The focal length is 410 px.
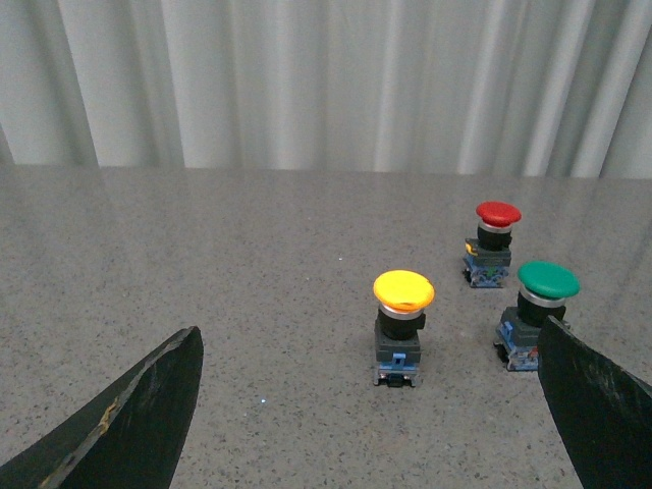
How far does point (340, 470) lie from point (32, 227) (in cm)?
47.8

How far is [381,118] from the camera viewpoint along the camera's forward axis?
0.642 metres

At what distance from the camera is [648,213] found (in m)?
0.552

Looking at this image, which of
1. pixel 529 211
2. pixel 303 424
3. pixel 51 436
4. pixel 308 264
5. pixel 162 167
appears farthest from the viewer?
pixel 162 167

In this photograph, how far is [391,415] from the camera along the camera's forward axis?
0.262 metres

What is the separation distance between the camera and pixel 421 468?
0.231 meters

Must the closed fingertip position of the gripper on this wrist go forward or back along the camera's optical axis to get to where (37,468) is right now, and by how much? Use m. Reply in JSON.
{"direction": "back", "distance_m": 0.043}

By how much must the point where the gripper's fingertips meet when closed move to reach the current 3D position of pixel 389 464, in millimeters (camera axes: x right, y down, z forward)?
(28, 102, 131)

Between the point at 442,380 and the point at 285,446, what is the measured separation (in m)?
0.120

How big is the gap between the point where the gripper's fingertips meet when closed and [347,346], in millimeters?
223

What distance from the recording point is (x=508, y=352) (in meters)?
0.292

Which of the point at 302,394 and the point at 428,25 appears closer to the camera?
the point at 302,394

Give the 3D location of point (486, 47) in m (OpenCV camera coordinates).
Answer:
(0.235, -0.297, 0.589)

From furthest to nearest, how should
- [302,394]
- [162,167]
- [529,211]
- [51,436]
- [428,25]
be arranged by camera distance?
1. [162,167]
2. [428,25]
3. [529,211]
4. [302,394]
5. [51,436]

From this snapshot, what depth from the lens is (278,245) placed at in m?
0.459

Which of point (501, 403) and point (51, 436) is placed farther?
point (501, 403)

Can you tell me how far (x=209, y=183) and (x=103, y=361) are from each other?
0.379 meters

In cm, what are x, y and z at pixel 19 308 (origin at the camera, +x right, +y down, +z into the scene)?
(-27.0, 5.1, 35.5)

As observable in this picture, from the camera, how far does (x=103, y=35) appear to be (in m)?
0.601

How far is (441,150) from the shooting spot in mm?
680

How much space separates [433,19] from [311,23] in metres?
0.180

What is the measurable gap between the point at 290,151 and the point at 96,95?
316 mm

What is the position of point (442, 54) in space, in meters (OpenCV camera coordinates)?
(0.178, -0.299, 0.616)

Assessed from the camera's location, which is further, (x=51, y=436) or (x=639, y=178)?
(x=639, y=178)

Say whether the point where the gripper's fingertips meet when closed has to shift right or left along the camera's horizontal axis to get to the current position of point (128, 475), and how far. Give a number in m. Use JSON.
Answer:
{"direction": "left", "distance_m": 0.043}

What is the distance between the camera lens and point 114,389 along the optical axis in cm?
7.4

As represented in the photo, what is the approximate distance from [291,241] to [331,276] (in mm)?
84
